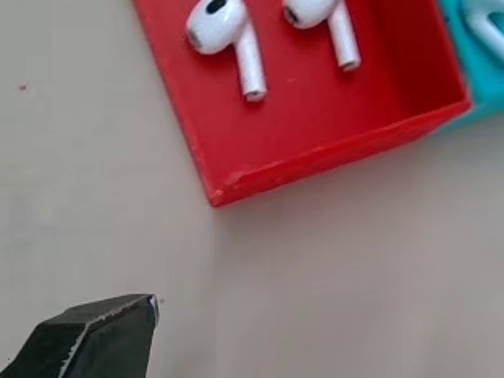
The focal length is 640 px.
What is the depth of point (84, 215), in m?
0.17
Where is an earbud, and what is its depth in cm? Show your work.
Location: (314, 0)
Opposite edges: (297, 28), (348, 14)
Span in pixels = sqrt((348 - 297)**2 + (28 - 14)**2) = 53 px
True span ~ 1.6 cm
Depth = focal length * true span / span in pixels = 640 * 1.6 / 53 = 19.3 cm
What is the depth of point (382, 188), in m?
0.20
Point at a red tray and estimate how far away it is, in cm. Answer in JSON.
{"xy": [322, 120], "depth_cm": 18.9}
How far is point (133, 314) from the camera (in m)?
0.09
